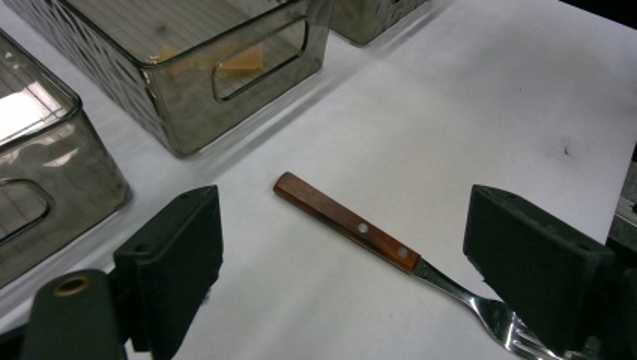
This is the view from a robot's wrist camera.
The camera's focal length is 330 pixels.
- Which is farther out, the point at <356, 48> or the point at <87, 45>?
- The point at <356, 48>
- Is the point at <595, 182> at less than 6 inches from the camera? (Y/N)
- N
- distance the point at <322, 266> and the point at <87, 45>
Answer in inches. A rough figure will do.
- Around 8 inches
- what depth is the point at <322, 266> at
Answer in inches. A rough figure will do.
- Around 7 inches
